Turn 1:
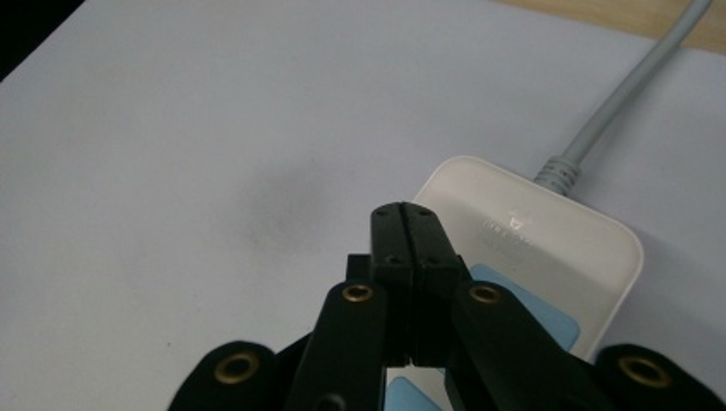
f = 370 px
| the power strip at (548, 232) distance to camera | 115 mm |
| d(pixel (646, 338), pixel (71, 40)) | 516 mm |
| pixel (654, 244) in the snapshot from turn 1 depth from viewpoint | 128 mm |
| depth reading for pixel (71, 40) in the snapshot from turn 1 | 380 mm |
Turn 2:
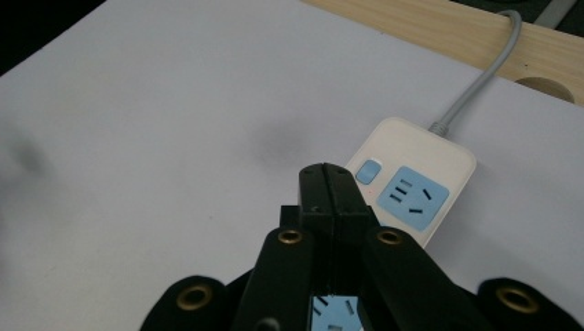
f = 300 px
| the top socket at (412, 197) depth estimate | 188 mm |
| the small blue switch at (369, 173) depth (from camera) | 202 mm |
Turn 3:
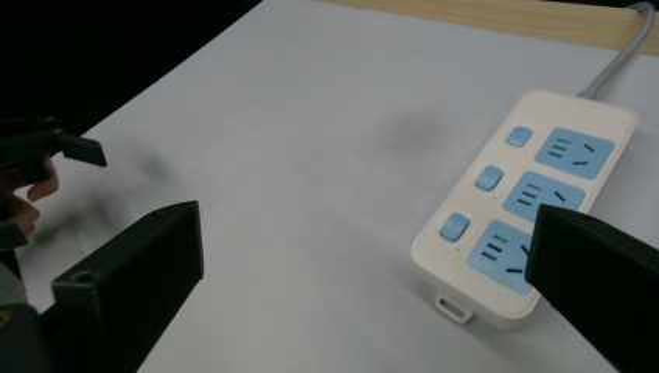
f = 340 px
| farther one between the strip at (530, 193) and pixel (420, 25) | pixel (420, 25) |
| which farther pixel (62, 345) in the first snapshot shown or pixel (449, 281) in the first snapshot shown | pixel (62, 345) in the first snapshot shown |
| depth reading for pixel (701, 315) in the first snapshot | 116 mm |
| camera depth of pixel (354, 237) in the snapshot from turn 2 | 77 mm |
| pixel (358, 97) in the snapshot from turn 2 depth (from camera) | 269 mm |
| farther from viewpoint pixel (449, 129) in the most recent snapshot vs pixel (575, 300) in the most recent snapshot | pixel (449, 129) in the most recent snapshot |
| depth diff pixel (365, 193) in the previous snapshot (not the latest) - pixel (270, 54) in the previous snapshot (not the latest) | -124 mm |
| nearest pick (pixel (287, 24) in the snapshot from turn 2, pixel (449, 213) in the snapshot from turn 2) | pixel (449, 213) in the snapshot from turn 2 |
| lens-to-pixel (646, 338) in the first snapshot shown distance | 119 mm |
